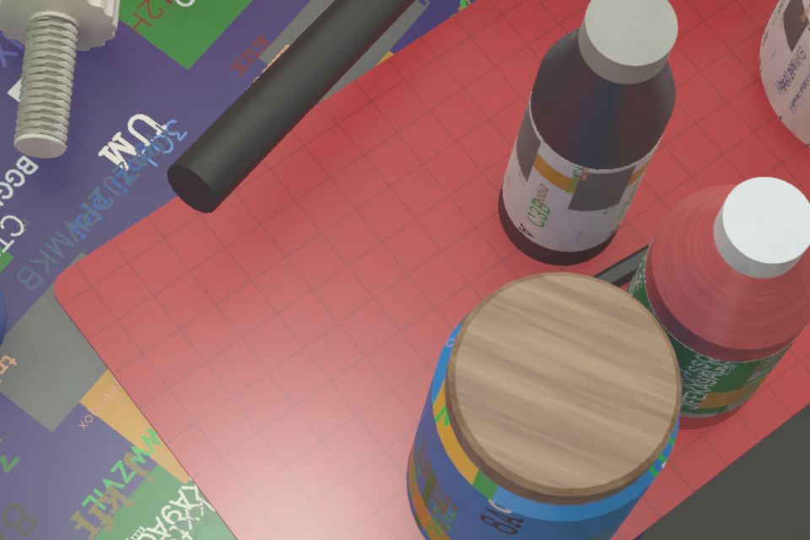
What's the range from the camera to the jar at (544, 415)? Close to 63 cm.
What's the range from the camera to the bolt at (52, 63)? Close to 77 cm.
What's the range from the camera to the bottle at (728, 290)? Close to 67 cm.
